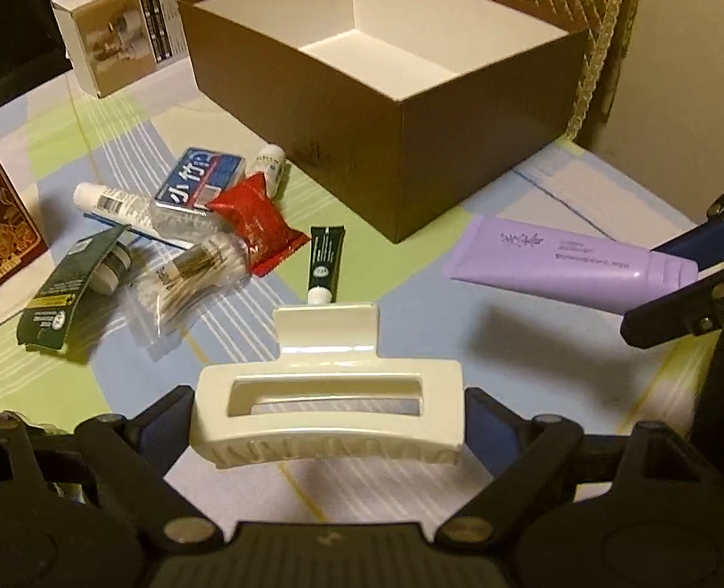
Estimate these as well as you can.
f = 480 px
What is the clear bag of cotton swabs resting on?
A table with a patterned cloth.
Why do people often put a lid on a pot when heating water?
A lid keeps the heat in, so the water boils sooner.
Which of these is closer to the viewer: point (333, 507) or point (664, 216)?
Point (333, 507)
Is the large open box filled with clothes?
No, the part of its inside that can be seen is empty.
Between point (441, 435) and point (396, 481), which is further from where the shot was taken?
Point (396, 481)
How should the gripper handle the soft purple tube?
Hold it gently without squeezing hard.
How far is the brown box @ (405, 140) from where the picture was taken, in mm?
~279 mm
